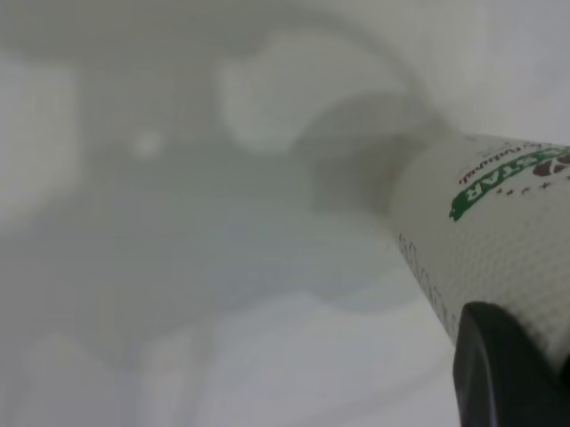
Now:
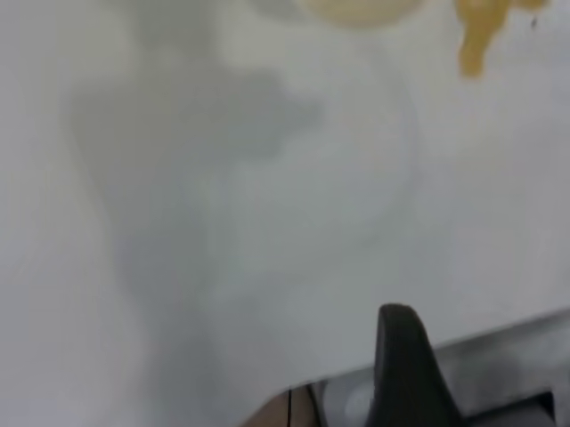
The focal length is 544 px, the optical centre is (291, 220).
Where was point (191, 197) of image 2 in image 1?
out of view
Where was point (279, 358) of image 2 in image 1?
out of view
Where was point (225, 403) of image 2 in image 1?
out of view
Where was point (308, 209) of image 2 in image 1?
out of view
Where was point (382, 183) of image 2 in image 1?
out of view
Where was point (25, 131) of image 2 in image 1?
out of view
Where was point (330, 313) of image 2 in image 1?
out of view
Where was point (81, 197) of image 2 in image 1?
out of view
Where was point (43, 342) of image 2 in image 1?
out of view
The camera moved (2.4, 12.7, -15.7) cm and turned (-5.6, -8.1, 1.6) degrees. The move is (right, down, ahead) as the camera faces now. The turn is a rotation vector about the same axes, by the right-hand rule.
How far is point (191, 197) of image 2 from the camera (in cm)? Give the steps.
Same point in image 1: out of view, so can't triangulate
Estimated depth ~ 41.4 cm
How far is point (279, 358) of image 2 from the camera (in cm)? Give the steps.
Same point in image 1: out of view, so can't triangulate
Estimated depth ~ 47.1 cm
